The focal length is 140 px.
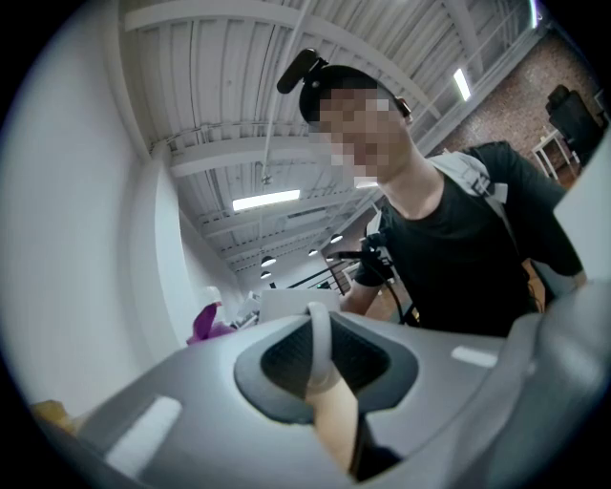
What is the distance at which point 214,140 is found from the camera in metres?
1.349

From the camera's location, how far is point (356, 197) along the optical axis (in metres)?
4.256

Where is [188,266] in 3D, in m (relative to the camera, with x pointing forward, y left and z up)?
(1.645, 1.772, -0.352)

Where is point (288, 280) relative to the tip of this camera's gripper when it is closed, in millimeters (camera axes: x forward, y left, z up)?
(4702, 858, -1264)

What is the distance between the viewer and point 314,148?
194.4 cm

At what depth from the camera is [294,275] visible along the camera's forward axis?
192.91 inches

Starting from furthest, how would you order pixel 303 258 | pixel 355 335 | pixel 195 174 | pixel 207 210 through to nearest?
1. pixel 303 258
2. pixel 207 210
3. pixel 195 174
4. pixel 355 335

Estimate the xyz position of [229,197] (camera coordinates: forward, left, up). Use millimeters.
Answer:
(2386, 1561, 839)

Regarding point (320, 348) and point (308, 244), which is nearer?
point (320, 348)

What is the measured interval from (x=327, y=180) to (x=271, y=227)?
6.667 feet

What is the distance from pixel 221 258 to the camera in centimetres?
378.8

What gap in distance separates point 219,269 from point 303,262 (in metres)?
2.798

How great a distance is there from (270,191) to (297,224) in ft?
5.886

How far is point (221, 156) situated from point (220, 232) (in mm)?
1889

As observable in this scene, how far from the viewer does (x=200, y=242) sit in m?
2.486

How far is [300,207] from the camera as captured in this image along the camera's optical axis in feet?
11.847

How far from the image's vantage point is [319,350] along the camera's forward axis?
0.091 metres

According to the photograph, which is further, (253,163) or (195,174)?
(253,163)

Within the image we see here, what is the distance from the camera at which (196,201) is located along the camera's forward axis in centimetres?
201.0

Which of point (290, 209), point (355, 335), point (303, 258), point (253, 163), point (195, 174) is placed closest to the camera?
point (355, 335)

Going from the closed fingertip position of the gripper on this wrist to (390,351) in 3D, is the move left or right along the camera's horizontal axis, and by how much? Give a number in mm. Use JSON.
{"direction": "right", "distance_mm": 31}

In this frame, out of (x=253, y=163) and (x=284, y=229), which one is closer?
(x=253, y=163)

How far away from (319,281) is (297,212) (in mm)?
2356

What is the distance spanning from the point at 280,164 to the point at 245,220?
1.471 metres

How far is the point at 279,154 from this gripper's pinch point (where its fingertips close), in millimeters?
2134

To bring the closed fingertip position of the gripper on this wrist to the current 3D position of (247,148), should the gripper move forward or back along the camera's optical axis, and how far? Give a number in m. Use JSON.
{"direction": "forward", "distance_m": 1.397}

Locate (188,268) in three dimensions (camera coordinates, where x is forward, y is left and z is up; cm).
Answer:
(162.8, 175.7, -37.6)
